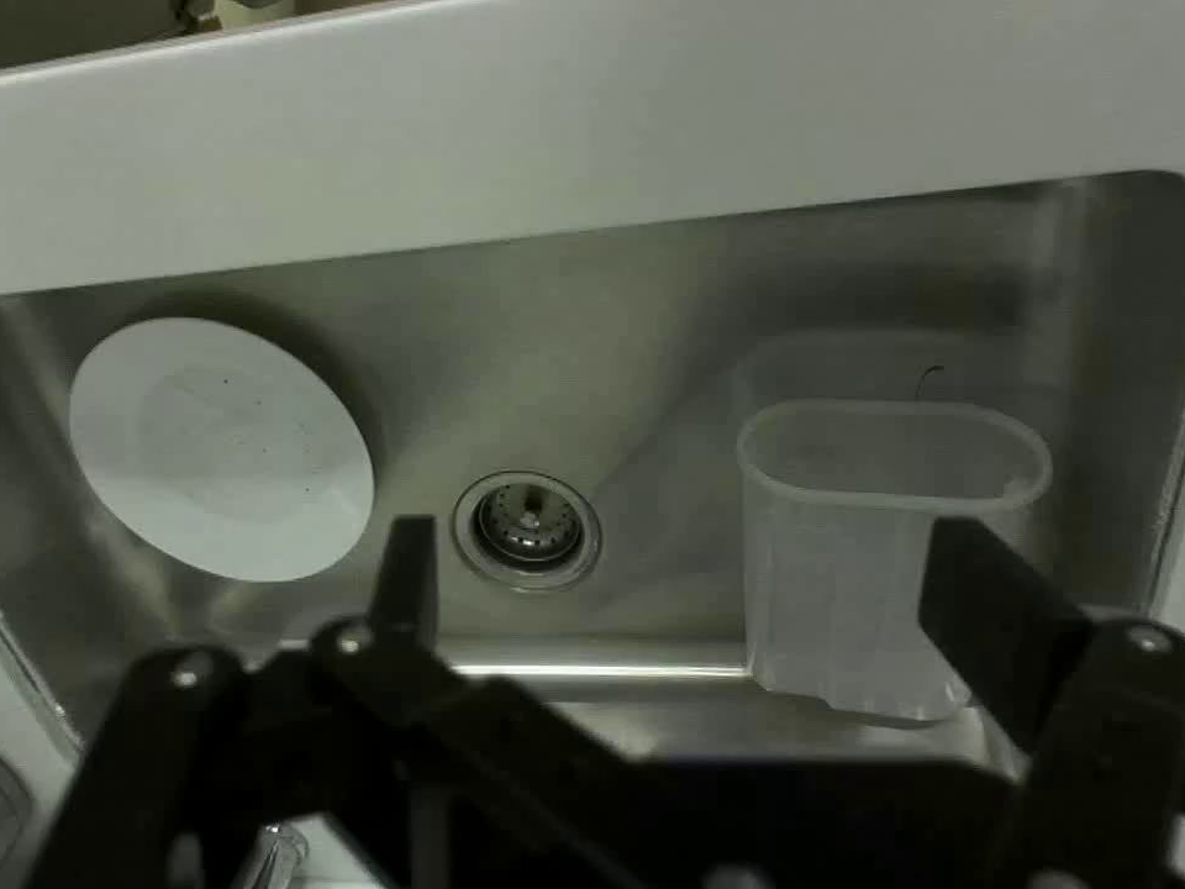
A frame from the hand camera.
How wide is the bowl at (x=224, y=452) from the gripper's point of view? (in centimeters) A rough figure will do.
24cm
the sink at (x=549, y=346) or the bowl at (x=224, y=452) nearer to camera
The sink is closest.
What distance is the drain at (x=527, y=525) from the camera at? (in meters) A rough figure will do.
Close to 0.69m.
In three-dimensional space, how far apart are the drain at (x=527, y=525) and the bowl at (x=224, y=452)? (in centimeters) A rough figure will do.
~24cm
